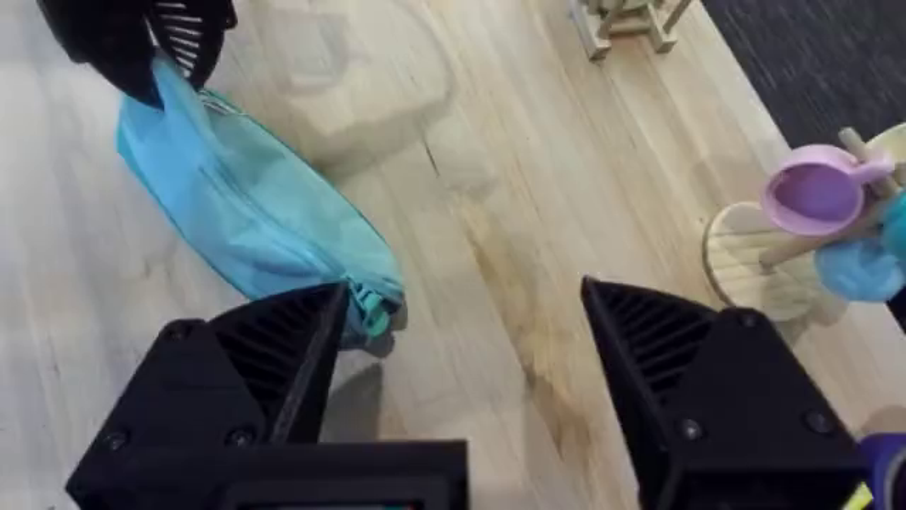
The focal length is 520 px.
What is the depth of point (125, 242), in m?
0.35
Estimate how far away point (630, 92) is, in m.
0.46
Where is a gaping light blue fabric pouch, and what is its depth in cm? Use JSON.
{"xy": [272, 225], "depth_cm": 28.1}
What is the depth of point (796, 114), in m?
1.65
